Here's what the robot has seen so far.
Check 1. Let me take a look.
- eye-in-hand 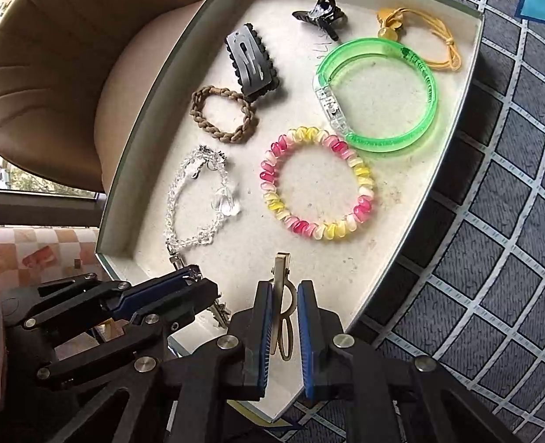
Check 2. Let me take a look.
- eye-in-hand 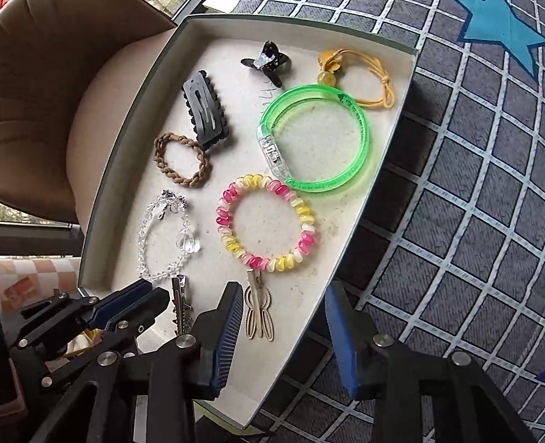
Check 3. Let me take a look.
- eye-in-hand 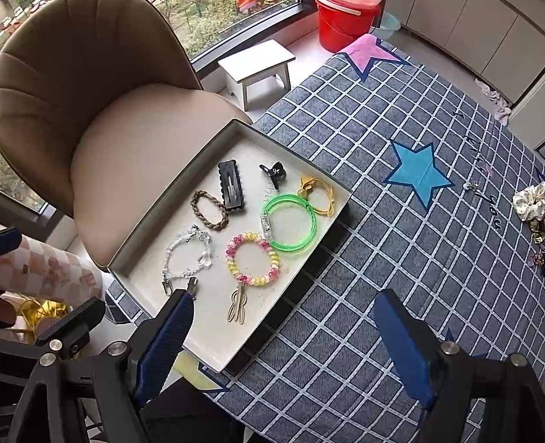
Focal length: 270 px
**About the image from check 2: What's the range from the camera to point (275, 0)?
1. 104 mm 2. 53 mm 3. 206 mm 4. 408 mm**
3

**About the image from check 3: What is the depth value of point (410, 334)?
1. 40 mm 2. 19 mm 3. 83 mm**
3

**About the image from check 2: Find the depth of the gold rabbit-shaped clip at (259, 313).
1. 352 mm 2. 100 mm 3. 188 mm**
3

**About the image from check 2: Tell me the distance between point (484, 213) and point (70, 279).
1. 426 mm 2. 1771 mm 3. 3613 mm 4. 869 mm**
4

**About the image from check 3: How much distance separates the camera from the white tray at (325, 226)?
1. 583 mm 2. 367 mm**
2

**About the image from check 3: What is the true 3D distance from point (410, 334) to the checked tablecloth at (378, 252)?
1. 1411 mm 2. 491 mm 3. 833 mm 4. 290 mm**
4

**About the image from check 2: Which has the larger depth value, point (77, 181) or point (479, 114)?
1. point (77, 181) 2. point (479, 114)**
1

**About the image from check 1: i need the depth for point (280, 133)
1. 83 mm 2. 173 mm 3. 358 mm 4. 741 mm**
2

